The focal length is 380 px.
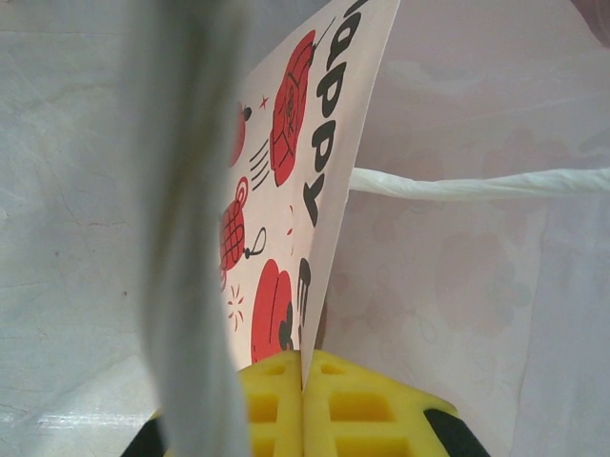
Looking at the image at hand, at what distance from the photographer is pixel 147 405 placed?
0.31m

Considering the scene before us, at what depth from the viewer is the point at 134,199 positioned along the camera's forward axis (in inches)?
12.42

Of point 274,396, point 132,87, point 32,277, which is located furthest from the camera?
point 132,87

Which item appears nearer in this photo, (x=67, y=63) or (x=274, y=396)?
(x=274, y=396)

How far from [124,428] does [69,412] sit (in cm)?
4.4

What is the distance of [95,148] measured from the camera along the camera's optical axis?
0.31 meters

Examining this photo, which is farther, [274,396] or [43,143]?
[43,143]

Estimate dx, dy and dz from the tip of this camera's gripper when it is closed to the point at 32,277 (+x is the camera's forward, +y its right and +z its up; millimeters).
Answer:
(196, -208, -2)

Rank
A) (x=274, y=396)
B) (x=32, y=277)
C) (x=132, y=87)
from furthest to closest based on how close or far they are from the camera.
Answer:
(x=132, y=87)
(x=32, y=277)
(x=274, y=396)

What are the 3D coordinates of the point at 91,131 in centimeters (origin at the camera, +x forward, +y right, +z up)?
(30.9, -17.4, 8.2)

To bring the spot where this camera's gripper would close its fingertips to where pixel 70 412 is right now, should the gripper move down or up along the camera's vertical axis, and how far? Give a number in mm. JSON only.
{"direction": "down", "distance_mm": 109}

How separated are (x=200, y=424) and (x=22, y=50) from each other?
356 mm

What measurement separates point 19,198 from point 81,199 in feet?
0.14

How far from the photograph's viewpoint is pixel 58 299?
0.29 meters

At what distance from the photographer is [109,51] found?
0.32m

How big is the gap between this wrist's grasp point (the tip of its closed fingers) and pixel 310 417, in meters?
0.03

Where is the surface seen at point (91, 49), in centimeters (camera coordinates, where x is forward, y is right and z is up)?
(31.2, -17.6, 15.2)

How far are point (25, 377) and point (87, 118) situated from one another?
0.688 ft

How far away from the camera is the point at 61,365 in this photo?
292mm

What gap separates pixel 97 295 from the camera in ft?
1.00

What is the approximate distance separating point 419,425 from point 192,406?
39 millimetres

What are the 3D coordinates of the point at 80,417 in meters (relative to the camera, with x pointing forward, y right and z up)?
(0.295, -0.174, -0.150)

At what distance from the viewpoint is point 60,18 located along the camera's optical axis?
1.001 ft

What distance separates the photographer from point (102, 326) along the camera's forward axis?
0.997 feet

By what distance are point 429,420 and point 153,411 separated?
0.32 meters

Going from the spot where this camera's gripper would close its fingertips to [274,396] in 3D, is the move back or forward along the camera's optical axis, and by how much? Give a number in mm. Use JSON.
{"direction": "back", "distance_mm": 23}

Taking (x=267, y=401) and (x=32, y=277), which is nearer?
(x=267, y=401)
